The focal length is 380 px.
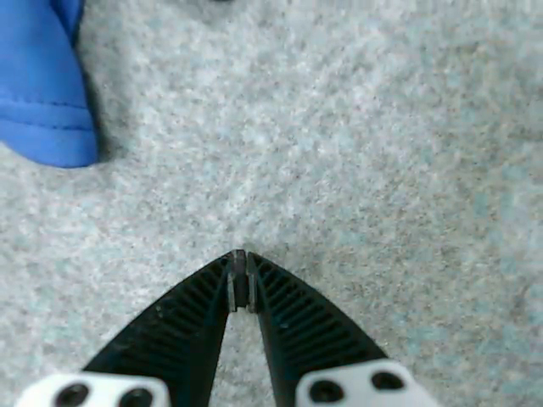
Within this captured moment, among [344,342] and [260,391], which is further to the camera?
[260,391]

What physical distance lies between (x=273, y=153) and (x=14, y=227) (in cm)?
8.6

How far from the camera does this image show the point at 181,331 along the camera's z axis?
3.57 inches

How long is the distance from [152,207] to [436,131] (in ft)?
0.300

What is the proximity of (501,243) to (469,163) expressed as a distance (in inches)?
1.14

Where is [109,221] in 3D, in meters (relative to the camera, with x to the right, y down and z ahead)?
(-0.048, 0.007, 0.123)

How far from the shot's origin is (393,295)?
128mm

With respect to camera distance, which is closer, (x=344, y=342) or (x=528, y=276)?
(x=344, y=342)

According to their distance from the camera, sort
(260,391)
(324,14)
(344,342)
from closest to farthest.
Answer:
(344,342), (324,14), (260,391)

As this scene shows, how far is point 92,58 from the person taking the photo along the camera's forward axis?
4.52 inches

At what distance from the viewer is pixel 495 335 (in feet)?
0.429

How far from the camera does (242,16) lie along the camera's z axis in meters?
0.113

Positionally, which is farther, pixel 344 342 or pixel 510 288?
pixel 510 288

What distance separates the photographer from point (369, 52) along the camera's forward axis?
0.376 ft

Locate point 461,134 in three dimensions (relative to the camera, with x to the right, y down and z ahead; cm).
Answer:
(6.1, -2.0, 11.9)

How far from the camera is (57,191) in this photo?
4.80 inches

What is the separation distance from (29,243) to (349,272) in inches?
4.10

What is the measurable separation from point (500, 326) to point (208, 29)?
13.5cm

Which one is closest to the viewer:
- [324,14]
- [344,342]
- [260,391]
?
[344,342]

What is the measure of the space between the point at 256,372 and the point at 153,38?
112 millimetres

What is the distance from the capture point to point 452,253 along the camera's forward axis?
12.5cm

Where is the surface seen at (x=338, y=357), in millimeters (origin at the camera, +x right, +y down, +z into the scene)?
(17, 34, 82)

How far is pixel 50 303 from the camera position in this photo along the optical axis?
12.8 cm
